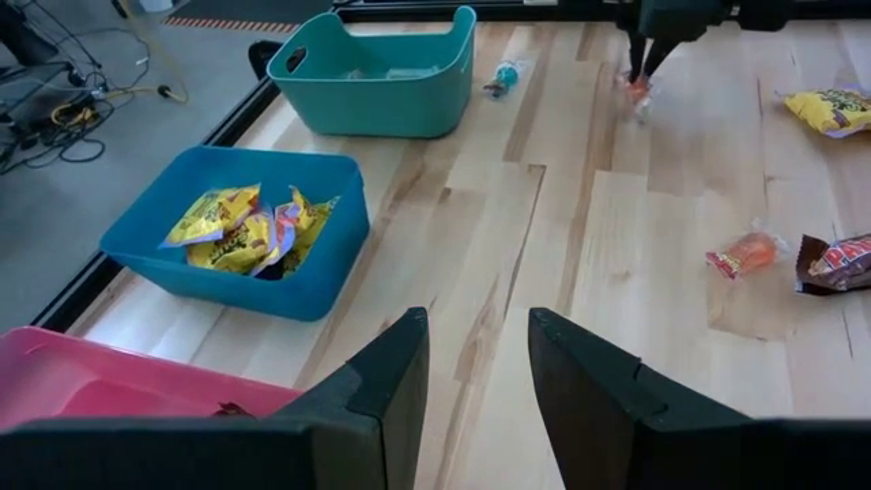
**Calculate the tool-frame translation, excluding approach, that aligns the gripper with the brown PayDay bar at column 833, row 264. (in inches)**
Right: 9.5 inches, down: 1.9 inches

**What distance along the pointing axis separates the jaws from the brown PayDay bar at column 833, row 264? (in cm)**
Approx. 16.2 centimetres

